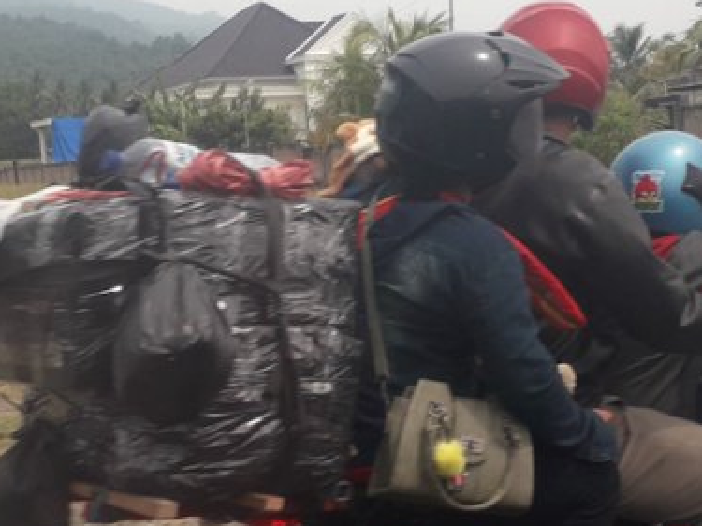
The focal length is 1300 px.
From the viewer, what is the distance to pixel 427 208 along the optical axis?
2.48m

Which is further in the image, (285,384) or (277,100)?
(277,100)

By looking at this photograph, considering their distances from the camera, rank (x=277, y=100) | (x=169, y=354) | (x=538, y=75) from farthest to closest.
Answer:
(x=277, y=100) → (x=538, y=75) → (x=169, y=354)

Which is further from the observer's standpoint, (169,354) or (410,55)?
(410,55)

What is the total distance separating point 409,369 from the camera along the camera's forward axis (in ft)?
8.10

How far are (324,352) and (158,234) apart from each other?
35 cm

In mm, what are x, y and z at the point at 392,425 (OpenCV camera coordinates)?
(74, 293, 2342)

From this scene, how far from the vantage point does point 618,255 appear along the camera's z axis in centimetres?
255

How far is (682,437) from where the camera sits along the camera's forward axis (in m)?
2.73

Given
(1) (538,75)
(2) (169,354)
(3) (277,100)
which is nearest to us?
(2) (169,354)

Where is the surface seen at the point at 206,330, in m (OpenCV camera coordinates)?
(-0.23, 0.11, 2.15)

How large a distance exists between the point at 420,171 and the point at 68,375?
0.78 meters

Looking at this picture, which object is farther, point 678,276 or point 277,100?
point 277,100

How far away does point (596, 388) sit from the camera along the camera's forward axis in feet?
9.41

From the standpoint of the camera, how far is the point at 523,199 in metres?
2.65

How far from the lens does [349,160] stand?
2975 mm

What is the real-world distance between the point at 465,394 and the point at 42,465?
800mm

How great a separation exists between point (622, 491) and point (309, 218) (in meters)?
0.91

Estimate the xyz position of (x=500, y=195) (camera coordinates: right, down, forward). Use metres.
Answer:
(0.31, -0.14, 2.69)

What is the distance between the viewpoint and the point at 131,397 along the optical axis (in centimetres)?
218

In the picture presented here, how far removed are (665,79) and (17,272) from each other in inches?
1387

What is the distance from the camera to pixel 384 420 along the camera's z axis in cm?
247

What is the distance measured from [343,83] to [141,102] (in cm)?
2406
